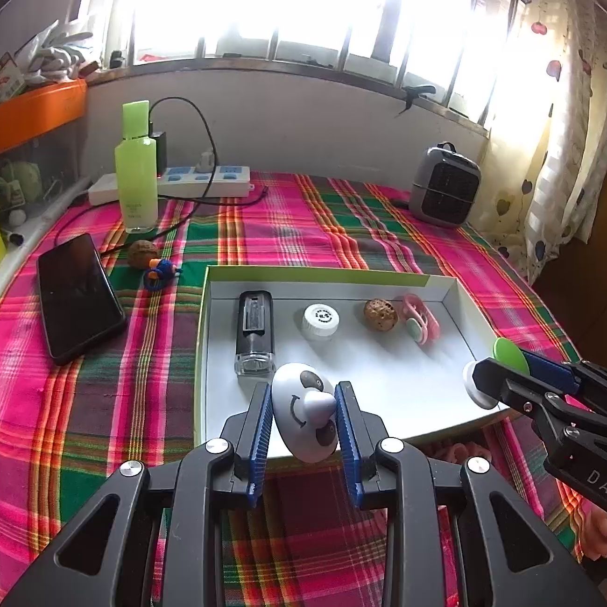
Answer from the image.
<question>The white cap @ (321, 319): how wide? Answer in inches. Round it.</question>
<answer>Something like 1 inch.</answer>
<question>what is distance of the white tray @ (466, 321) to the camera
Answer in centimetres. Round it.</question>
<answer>Depth: 25 centimetres.</answer>
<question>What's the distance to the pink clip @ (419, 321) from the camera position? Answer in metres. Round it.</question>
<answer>0.24 metres or so.</answer>
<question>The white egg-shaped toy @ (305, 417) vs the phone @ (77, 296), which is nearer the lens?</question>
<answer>That's the white egg-shaped toy.</answer>
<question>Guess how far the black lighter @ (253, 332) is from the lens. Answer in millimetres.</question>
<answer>Close to 190 millimetres.</answer>
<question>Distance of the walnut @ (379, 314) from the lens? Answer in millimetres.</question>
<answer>Depth: 226 millimetres.</answer>
